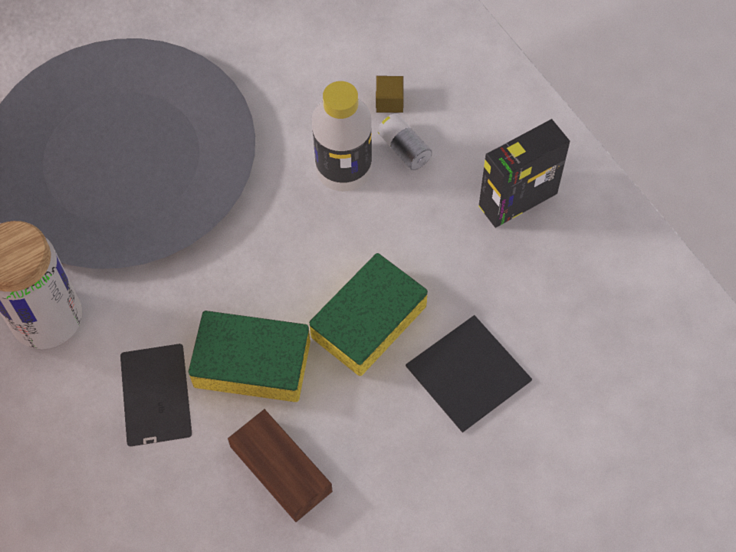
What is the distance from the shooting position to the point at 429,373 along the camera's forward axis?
1.036 meters

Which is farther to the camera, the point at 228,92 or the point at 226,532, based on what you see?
the point at 228,92

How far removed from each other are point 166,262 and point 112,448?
177 mm

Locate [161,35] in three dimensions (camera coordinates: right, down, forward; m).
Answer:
(-0.203, -0.236, 1.210)

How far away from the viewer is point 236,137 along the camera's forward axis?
3.726ft

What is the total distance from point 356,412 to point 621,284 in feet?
0.854

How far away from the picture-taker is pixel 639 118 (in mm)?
2008

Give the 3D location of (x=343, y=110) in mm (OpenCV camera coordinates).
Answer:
(-21, -139, 1031)

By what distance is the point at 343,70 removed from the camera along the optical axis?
3.898ft

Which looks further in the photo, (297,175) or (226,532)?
(297,175)

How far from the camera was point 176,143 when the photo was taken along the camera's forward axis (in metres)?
1.146

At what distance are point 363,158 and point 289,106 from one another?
12.0 cm

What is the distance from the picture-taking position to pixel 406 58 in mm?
1194

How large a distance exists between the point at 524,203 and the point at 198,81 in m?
0.331

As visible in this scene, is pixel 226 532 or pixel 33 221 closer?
pixel 226 532

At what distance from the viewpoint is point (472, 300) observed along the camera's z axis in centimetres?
107.2

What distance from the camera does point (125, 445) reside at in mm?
1014
